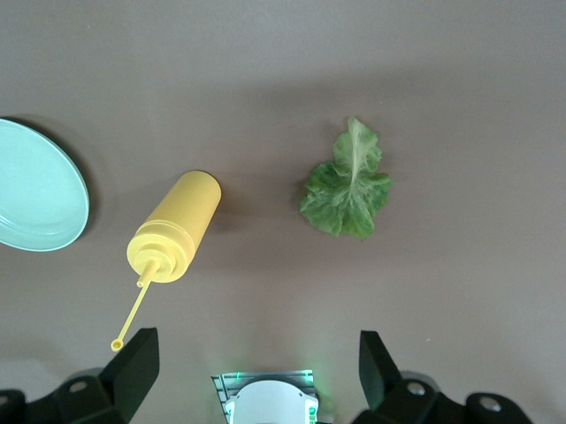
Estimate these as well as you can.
1. Wiping the photo from its right edge toward its left edge, which gets reached sooner, the yellow squeeze bottle at (x=162, y=249) or the leaf?
the leaf
2. With x counting up from the image's left edge, would assigning the leaf's x to the yellow squeeze bottle at (x=162, y=249) by mistake give an x that is too large or too small?
too large
3. If the image were rotated by four quarter turns, would the blue plate at (x=44, y=194) sit on the right or left?
left
